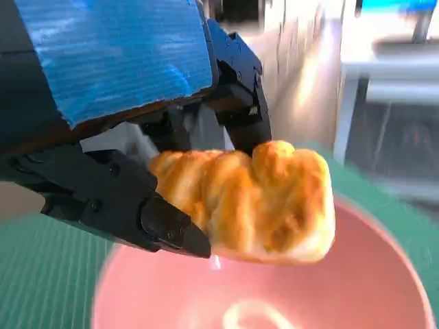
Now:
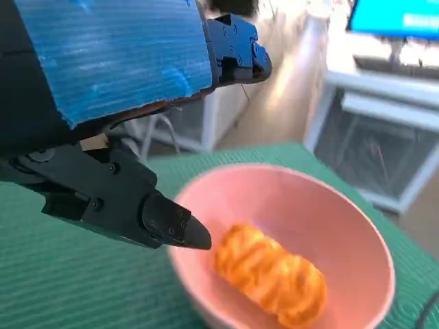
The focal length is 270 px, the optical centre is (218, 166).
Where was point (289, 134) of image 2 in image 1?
[319, 138]
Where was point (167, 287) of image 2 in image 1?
out of view
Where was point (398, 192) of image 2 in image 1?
out of view
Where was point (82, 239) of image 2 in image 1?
[56, 289]
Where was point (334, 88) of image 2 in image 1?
[357, 80]
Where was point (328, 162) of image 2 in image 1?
[364, 161]
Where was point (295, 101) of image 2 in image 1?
[322, 103]
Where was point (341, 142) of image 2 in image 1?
[375, 138]
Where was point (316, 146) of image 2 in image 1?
[347, 146]
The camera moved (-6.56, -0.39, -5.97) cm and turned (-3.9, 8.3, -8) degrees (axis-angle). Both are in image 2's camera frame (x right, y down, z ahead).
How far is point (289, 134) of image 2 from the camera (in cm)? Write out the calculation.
Same point in image 1: (319, 138)
Lens distortion: small
Without the rotation = (319, 138) rotated by (3.9, -8.3, 8) degrees = (281, 132)
Parallax in x = 281 − 289 = -8 px, too small to triangulate
Depth ≈ 174.1 cm
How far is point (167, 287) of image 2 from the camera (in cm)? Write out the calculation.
Same point in image 1: out of view, so can't triangulate
Depth ≈ 29.2 cm
